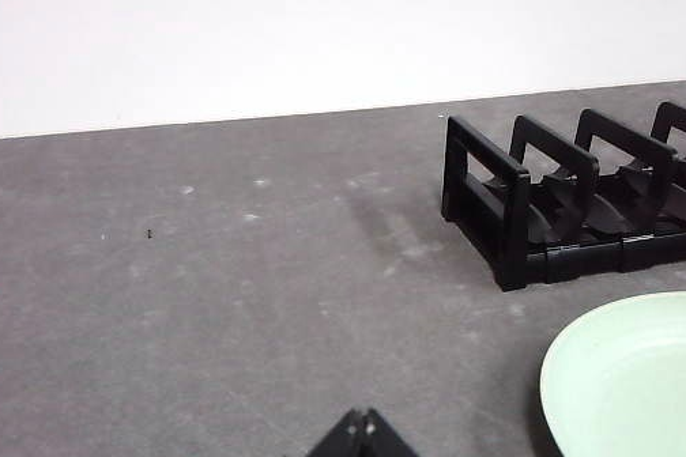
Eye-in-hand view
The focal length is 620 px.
**Does the rack at (610, 182) have to move left or right to be centred horizontally in the picture?**
Left.

**Is the rack at (610, 182) a place that the green plate at (685, 419) reaches by moving closer to the camera or farther from the camera?**
Farther.

**Tell me: right or left, which direction moves the gripper away from the green plate at (685, 419)?**
Left.

**To get the green plate at (685, 419) to the rack at (610, 182), which way does it have to go in the frame: down or up?**
Up.

